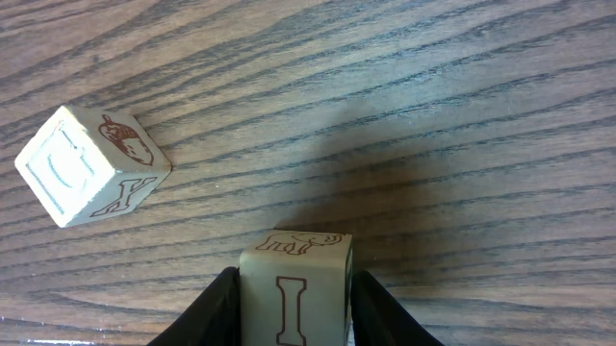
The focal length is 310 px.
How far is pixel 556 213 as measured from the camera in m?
0.097

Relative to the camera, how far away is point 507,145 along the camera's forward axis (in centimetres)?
9.9

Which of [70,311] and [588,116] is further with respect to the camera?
[70,311]

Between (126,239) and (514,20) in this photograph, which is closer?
(514,20)

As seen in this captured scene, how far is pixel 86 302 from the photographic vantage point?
0.139 m

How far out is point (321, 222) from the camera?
11.4 centimetres

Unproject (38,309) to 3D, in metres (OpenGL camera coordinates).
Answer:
(-0.125, -0.065, -0.145)

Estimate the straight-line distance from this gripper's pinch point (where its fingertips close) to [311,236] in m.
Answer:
0.017

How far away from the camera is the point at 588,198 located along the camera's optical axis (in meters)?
0.095

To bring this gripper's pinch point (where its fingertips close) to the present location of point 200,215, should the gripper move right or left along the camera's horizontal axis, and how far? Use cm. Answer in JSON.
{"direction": "left", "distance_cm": 4.1}

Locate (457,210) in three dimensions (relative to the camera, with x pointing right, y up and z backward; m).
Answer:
(0.051, -0.013, -0.104)

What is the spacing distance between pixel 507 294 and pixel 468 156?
0.047m

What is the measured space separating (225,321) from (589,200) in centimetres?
11.3

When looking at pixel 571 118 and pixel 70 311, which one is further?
pixel 70 311

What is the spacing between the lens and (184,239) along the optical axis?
4.97 inches

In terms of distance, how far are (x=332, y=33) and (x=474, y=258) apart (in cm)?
9.1

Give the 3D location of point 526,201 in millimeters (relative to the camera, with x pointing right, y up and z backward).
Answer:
(71, -10, -99)

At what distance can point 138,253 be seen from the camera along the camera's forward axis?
0.431ft

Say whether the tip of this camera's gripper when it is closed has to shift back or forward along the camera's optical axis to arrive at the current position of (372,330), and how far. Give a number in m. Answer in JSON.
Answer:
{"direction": "back", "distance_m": 0.021}

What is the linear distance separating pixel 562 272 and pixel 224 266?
11.6cm

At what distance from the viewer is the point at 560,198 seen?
0.097 m

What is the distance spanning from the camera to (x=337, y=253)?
0.088m

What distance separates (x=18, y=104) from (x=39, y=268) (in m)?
0.076

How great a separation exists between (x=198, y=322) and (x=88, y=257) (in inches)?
4.07

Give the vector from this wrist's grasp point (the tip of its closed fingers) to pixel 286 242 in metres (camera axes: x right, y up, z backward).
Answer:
(-0.006, 0.012, -0.004)
